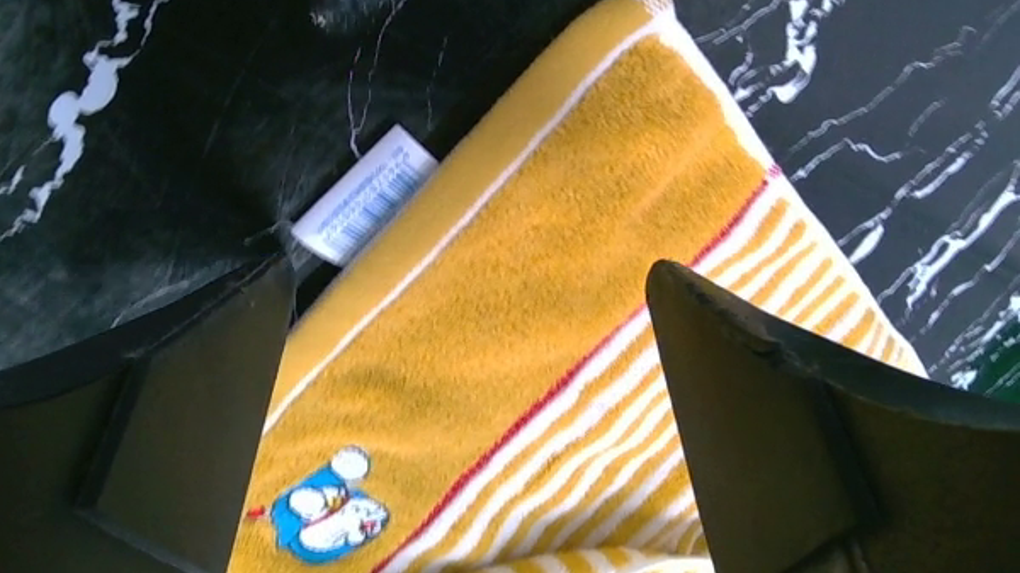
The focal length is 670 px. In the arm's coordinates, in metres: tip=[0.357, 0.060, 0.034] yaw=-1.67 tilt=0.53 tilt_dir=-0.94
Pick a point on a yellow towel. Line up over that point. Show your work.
Yellow towel: at (470, 436)
Going straight down, the gripper lands at: (444, 240)
Error right in the image ≈ 0.010 m
Error up in the image ≈ -0.078 m
Image right, in the arm's axes = (cos(yaw), sin(yaw)) = (cos(-1.67), sin(-1.67)) = (-0.099, -0.995)
Image up, in the arm's axes = (-sin(yaw), cos(yaw)) = (0.995, -0.099)
Move = error right × image right + error up × image up = 0.010 × (-0.099, -0.995) + (-0.078) × (0.995, -0.099) = (-0.079, -0.002) m
Goal = tip + move = (0.357, 0.060) + (-0.079, -0.002) = (0.278, 0.058) m
Length of the move = √((-0.079)² + (-0.002)²) = 0.079 m
Lined up before moving (within 0.02 m)? 0.079 ≥ 0.02, so no
